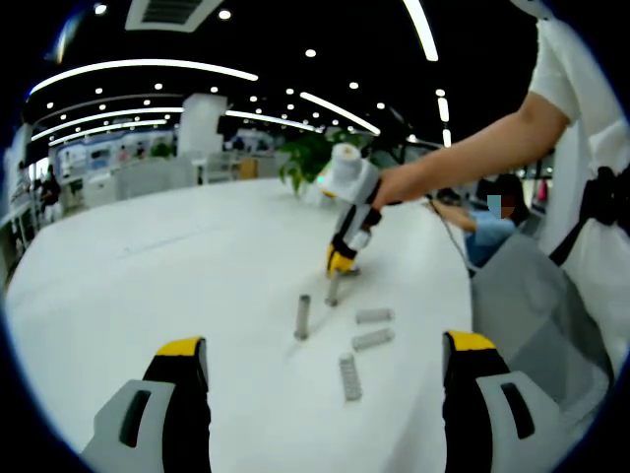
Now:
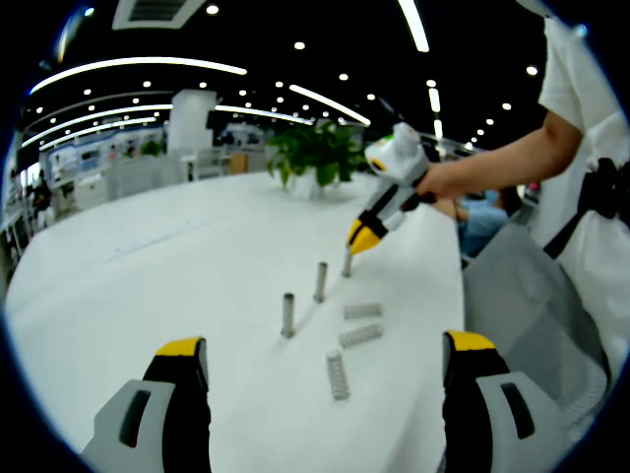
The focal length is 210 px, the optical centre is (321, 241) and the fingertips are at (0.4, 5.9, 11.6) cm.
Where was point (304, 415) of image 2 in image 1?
[316, 415]
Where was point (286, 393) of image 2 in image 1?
[299, 394]
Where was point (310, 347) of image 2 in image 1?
[323, 350]
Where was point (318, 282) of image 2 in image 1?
[331, 286]
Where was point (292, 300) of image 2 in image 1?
[308, 301]
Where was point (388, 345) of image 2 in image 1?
[398, 348]
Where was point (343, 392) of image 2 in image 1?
[356, 393]
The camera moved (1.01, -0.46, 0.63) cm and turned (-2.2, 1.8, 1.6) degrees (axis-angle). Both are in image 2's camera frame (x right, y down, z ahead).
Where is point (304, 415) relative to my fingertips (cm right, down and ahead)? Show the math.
Same point in image 1: (316, 415)
Lens distortion: too large to triangulate
Depth by eye: about 13.4 cm
Right of the camera: about -1.5 cm
Down from the camera: about 15.0 cm
From the fingertips = (right, down, depth) - fingertips = (-1.5, 15.0, 13.4) - (0.4, 5.9, 11.6) = (-1.9, 9.1, 1.8) cm
Between the fingers? no
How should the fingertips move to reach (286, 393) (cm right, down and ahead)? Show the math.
Same point in image 1: (299, 394)
Lens distortion: too large to triangulate
Depth by eye: about 15.3 cm
Right of the camera: about -3.2 cm
Down from the camera: about 13.9 cm
From the fingertips = (right, down, depth) - fingertips = (-3.2, 13.9, 15.3) - (0.4, 5.9, 11.6) = (-3.6, 8.0, 3.7) cm
Between the fingers? no
